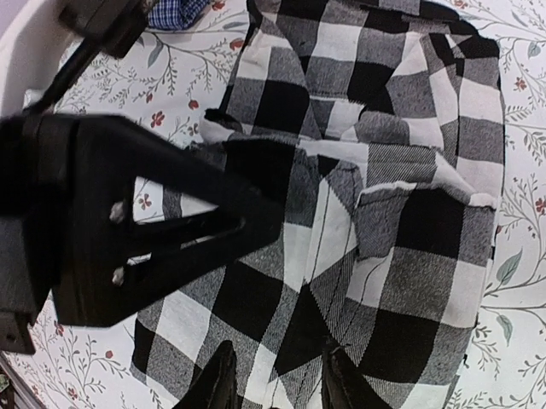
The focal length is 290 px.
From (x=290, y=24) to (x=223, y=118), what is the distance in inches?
4.57

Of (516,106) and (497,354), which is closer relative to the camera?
(497,354)

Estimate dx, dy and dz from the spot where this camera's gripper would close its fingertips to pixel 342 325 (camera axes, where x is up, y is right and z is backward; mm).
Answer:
(-15, 36, -53)

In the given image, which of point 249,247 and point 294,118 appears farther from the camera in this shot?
point 294,118

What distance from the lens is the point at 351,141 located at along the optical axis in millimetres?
174

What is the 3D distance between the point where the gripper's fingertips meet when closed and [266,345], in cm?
6.7

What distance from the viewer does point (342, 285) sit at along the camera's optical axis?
14.0 cm

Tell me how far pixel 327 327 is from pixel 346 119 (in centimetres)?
14.2

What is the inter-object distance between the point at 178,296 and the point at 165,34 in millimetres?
279

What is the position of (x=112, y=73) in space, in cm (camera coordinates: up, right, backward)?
(15.4, -19.3, -28.5)

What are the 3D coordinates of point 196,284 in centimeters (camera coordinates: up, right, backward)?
(-5.4, -5.1, -18.3)

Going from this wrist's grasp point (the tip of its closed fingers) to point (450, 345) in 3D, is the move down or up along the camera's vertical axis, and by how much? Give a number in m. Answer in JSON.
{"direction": "down", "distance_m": 0.029}

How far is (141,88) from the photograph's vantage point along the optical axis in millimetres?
266

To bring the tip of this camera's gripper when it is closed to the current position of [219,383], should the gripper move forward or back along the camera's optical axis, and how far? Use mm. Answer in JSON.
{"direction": "back", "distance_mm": 25}

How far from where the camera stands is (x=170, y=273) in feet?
0.30

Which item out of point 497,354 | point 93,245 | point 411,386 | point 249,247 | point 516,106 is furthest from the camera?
point 516,106

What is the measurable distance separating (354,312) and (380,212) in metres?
0.06

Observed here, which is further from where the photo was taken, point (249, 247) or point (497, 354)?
point (497, 354)

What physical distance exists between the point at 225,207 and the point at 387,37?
204mm

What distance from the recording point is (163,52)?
27.1 centimetres

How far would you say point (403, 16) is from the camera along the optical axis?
0.673 ft

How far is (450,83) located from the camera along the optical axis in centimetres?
18.6

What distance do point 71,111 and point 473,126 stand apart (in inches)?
16.76

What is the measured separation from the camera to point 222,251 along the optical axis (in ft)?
0.34

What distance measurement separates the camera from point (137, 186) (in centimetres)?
24.1

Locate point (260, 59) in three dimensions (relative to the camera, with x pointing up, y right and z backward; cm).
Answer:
(10.8, -1.1, -20.1)

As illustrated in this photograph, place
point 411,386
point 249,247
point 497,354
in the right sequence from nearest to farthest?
point 249,247 < point 411,386 < point 497,354
